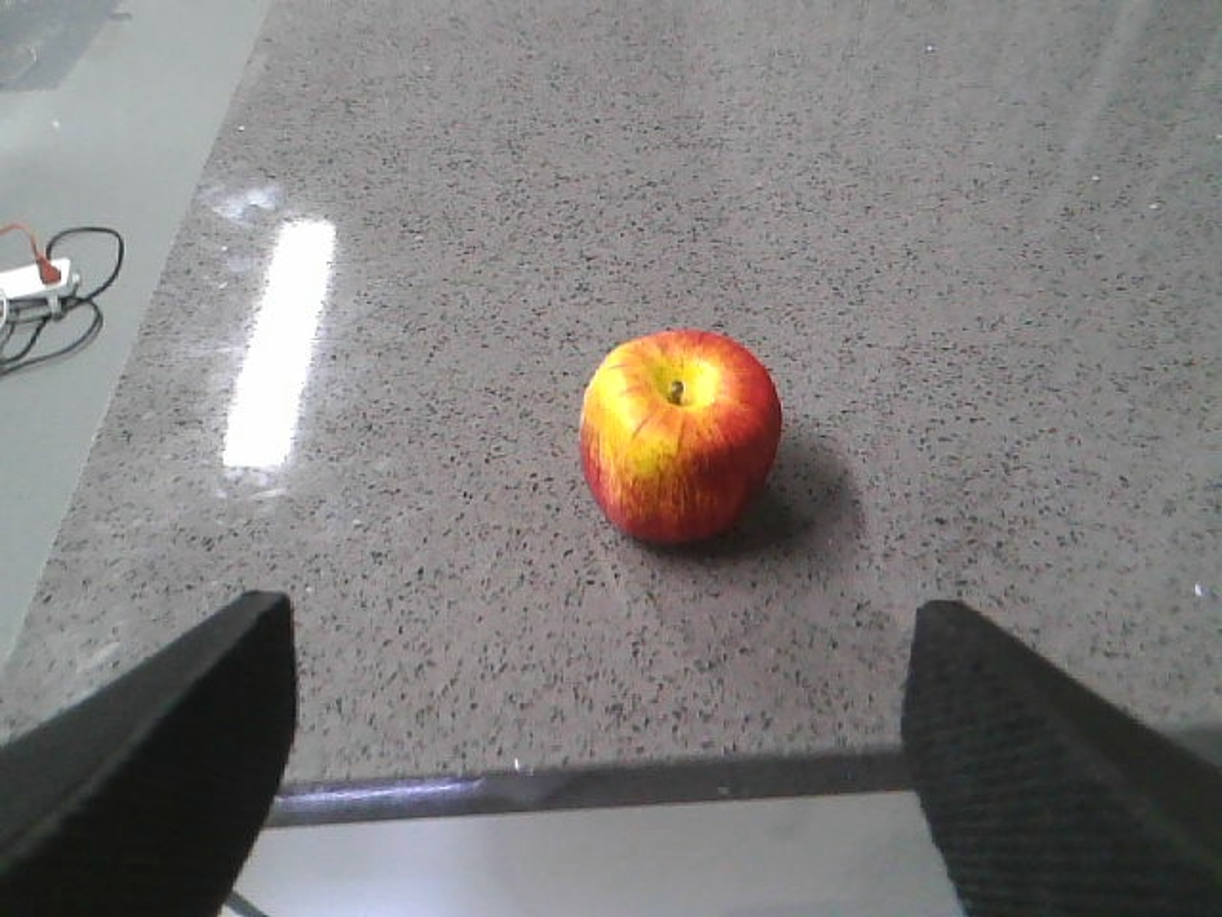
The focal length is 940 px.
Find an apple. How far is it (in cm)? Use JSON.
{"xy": [680, 409], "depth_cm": 30.8}
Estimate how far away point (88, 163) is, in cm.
197.6
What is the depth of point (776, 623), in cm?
32.7
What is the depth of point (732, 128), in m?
0.532
